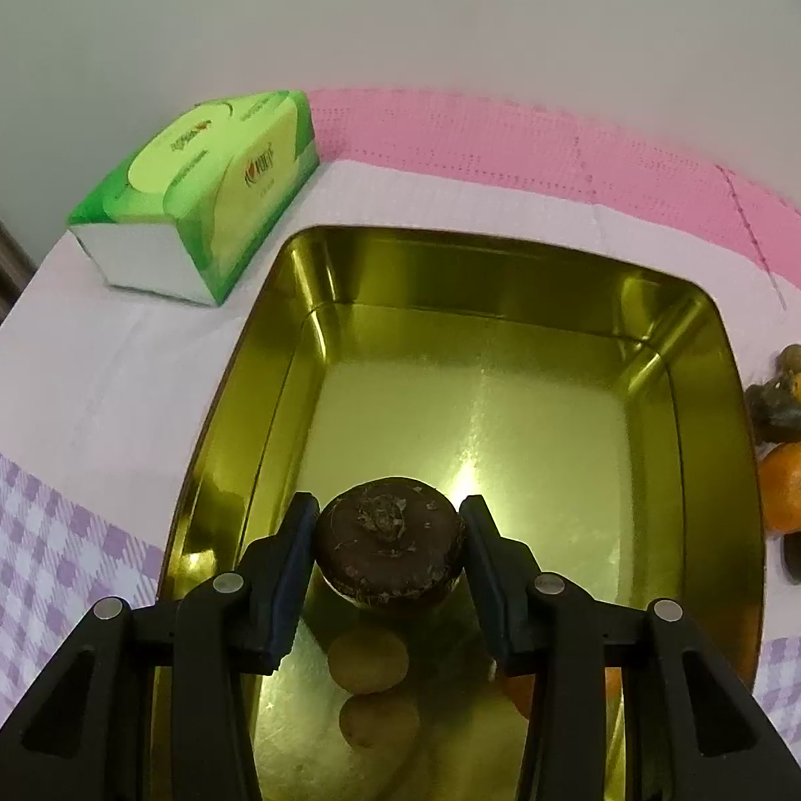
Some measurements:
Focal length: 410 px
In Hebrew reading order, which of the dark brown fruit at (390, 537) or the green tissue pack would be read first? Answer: The dark brown fruit
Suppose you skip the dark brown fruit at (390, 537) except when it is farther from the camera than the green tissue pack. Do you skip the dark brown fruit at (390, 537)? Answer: Yes
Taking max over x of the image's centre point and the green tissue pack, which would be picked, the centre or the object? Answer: The centre
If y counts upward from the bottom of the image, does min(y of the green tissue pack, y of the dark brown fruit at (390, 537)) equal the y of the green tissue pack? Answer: No
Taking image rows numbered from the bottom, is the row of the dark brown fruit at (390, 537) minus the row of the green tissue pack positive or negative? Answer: Negative
